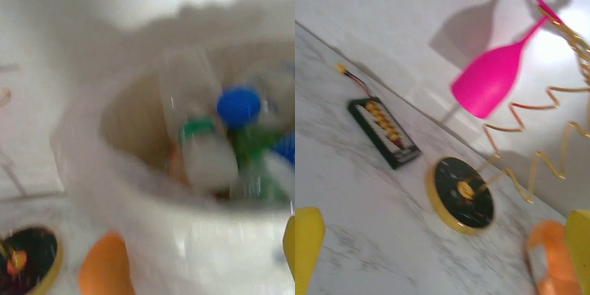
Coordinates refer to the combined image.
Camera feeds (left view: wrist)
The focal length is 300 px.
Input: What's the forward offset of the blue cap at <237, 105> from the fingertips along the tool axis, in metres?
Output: About 0.144 m, forward only.
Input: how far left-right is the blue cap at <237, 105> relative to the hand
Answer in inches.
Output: I'd say 3.0 in to the right.
